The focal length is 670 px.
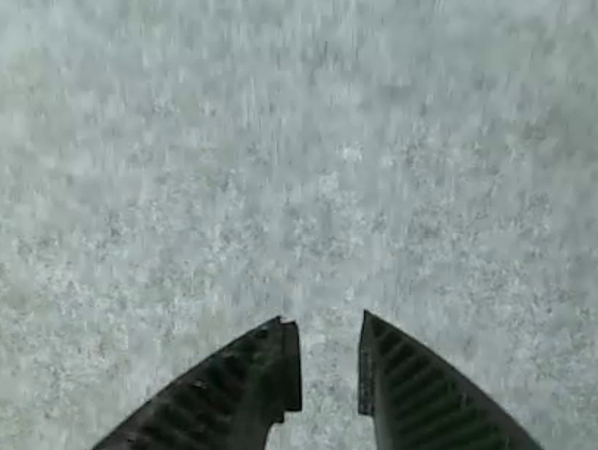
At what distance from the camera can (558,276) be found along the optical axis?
238mm

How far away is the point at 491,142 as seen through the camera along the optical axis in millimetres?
239

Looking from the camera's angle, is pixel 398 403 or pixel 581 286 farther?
pixel 581 286

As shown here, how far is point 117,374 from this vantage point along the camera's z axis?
10.17 inches

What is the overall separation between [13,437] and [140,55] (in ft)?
0.503

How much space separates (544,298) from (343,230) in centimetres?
7.7

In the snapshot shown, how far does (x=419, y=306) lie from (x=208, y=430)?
0.156m

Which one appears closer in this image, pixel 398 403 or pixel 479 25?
pixel 398 403

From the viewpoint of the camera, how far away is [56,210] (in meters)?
0.258

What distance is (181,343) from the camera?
0.838 ft

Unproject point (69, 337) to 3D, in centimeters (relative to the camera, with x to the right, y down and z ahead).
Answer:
(-8.7, 4.3, 26.0)

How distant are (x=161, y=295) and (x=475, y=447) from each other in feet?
0.587

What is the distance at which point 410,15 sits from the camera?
0.240 metres

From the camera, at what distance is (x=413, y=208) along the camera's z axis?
24.3cm

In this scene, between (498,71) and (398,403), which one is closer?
(398,403)

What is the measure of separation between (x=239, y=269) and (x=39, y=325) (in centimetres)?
8.0

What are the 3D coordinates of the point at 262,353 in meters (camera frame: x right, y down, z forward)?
(-0.007, 0.023, 0.122)

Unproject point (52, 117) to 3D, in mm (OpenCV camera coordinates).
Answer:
(-92, -40, 256)

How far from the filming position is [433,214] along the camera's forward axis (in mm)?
242

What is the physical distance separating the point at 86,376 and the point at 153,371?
0.026 m

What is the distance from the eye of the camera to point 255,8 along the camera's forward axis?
246 millimetres
